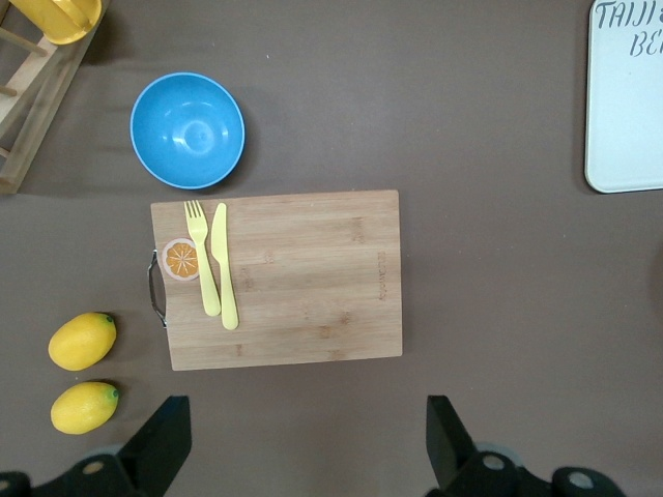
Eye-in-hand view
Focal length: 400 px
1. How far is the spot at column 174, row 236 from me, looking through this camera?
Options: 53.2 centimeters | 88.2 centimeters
53.2 centimeters
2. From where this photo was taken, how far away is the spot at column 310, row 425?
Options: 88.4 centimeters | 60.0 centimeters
60.0 centimeters
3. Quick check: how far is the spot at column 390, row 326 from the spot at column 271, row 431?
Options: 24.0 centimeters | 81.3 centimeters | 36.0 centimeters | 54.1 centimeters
24.0 centimeters
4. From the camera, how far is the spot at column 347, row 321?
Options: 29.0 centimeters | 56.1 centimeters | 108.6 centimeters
56.1 centimeters
